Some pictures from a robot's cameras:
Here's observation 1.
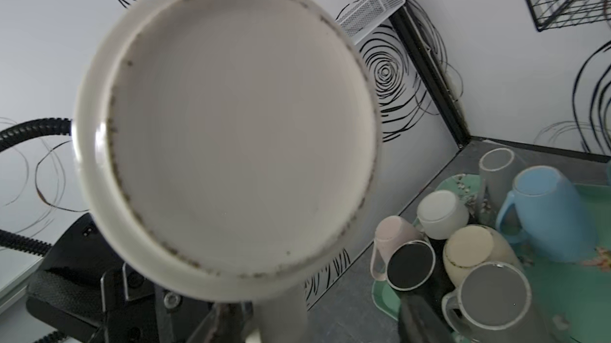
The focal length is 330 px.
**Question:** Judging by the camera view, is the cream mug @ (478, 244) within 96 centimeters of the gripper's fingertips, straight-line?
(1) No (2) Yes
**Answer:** 2

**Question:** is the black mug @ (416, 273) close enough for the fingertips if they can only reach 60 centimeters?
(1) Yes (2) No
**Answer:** 1

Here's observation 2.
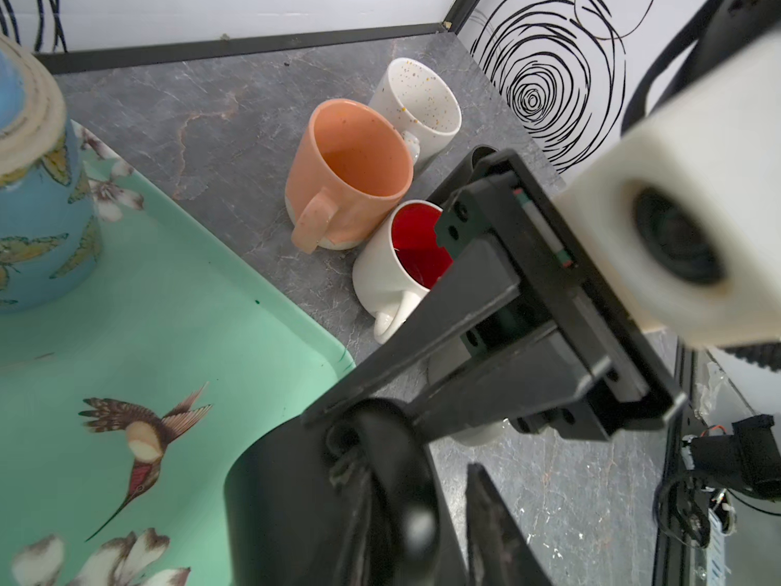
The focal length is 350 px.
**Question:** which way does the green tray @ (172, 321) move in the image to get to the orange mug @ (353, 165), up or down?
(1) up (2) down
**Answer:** 1

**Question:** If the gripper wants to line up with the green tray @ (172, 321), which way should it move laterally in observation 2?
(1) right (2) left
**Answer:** 2

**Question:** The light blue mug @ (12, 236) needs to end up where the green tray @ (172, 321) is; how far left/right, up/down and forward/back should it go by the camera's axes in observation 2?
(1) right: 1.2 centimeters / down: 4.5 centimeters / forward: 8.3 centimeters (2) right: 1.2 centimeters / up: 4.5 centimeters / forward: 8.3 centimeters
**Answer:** 1

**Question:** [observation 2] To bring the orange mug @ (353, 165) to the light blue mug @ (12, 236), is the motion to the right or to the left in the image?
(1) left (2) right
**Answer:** 1

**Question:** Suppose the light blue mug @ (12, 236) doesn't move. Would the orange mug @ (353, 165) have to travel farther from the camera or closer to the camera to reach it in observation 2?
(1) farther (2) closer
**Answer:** 2

